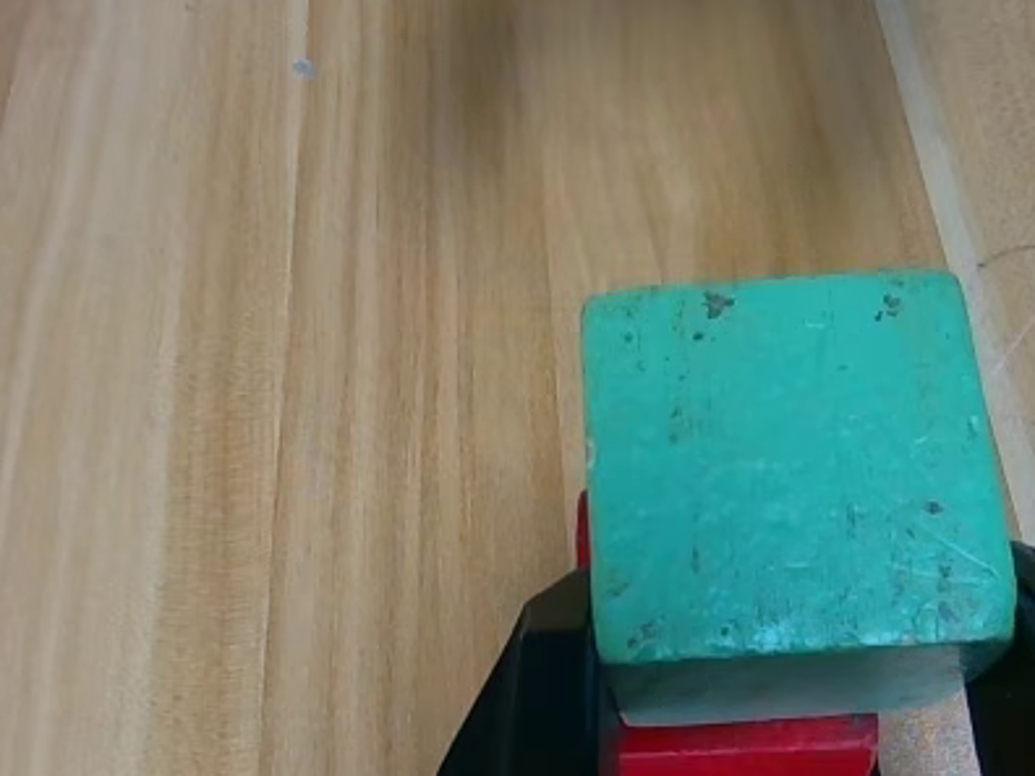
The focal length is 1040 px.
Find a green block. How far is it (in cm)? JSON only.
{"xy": [793, 487], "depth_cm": 9.7}
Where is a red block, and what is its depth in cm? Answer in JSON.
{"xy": [738, 753], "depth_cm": 13.5}
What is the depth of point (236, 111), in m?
0.245
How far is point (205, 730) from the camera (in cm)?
18.4
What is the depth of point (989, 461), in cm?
9.8
